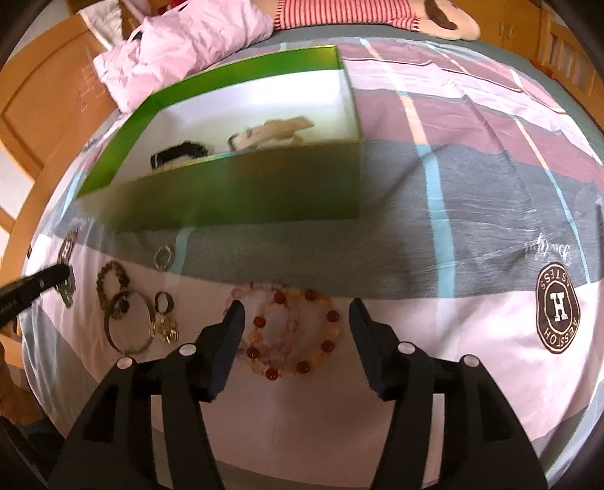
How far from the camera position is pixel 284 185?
0.447 ft

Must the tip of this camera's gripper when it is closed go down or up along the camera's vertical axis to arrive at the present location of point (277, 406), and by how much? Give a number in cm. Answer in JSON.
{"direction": "down", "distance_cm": 6.0}

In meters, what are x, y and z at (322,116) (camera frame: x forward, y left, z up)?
(0.230, -0.027, 0.144)

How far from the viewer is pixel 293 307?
0.14 meters

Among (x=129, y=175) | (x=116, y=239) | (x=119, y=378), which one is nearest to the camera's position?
(x=119, y=378)

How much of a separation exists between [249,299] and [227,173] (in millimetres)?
82

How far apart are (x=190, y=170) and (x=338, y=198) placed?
0.09 m

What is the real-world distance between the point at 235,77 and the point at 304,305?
0.912 ft

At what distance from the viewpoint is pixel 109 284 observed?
0.18 m

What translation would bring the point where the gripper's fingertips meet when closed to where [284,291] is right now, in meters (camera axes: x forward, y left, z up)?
(0.019, 0.010, 0.007)

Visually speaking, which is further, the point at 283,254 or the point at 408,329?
the point at 283,254

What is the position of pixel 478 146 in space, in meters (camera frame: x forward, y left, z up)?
(0.175, -0.193, 0.106)

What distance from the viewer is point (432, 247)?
14.2 cm

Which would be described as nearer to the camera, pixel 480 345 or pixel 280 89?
pixel 480 345

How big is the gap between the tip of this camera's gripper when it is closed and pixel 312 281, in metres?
0.03

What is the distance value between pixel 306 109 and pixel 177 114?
19.7 cm

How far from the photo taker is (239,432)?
10.8cm

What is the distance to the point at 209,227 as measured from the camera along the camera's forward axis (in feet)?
0.60

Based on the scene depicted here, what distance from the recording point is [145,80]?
377 millimetres

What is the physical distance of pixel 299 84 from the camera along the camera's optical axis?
9.43 inches

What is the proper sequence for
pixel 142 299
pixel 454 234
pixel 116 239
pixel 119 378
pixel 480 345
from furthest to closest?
pixel 116 239 > pixel 142 299 > pixel 454 234 > pixel 480 345 > pixel 119 378

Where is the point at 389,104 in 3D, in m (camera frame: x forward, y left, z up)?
(0.227, -0.110, 0.170)

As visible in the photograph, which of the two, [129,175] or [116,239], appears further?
[129,175]

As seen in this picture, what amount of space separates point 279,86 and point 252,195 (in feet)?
0.64

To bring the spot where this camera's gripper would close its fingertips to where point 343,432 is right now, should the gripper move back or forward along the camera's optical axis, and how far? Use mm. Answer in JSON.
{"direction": "back", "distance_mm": 28}

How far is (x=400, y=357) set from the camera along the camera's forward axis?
0.07m

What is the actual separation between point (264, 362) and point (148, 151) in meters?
0.30
